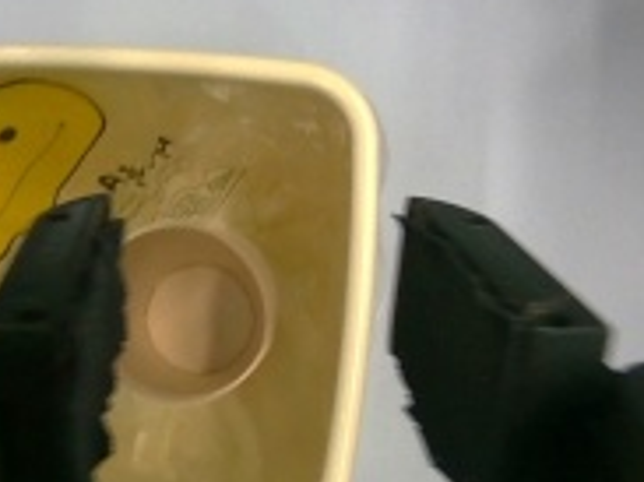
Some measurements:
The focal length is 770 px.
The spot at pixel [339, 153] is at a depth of 26.6 centimetres.
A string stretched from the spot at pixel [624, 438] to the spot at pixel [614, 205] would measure 34.2 centimetres.
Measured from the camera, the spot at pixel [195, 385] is 33.1 centimetres away.
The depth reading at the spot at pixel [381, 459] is 37.6 centimetres.
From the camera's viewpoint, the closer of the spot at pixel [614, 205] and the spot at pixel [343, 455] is the spot at pixel [343, 455].
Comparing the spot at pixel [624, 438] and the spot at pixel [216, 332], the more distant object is the spot at pixel [216, 332].
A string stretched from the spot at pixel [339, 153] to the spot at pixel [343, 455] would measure 10.0 centimetres.
